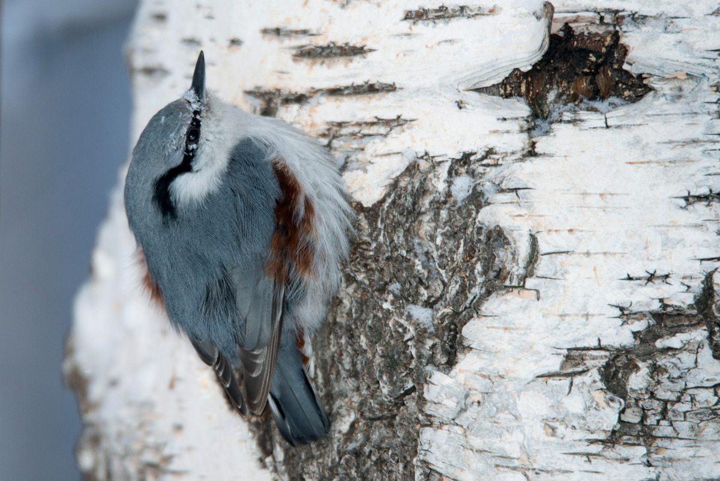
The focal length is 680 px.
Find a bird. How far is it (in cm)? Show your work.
Position in the image: (242, 247)
Edge pixels: (199, 54), (300, 443)
Size in pixels = √((300 - 199)² + (443 - 54)²) = 402 px
Physical size ≈ 12.5 cm
Distance from the camera = focal length · physical size / size in pixels = 680 · 12.5 / 402 = 21.1 cm
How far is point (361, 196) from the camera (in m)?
0.197
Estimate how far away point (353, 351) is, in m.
0.199
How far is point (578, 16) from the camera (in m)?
0.171
